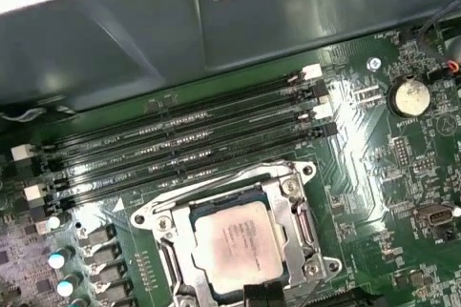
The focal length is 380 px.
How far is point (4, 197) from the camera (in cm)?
19.5
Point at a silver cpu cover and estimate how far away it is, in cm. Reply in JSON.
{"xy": [232, 231], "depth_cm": 19.8}
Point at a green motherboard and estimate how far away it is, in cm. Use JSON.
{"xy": [393, 193], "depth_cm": 21.3}
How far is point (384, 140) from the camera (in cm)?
21.1
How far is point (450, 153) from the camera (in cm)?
21.5
